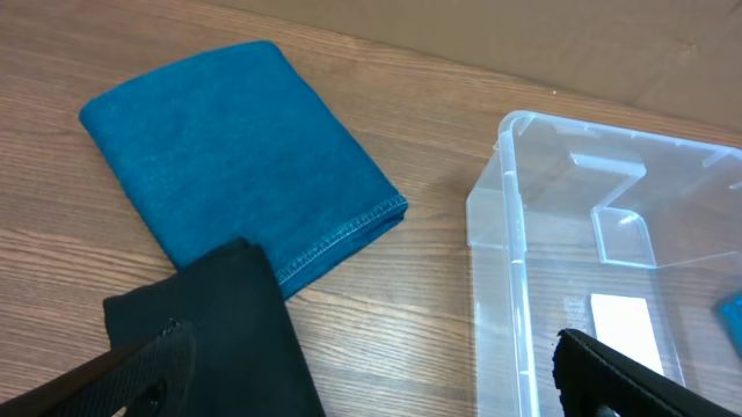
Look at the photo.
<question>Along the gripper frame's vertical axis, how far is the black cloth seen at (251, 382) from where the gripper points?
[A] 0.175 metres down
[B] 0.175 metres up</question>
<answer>[A] 0.175 metres down</answer>
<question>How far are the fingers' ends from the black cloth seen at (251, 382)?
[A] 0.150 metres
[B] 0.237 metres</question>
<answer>[B] 0.237 metres</answer>
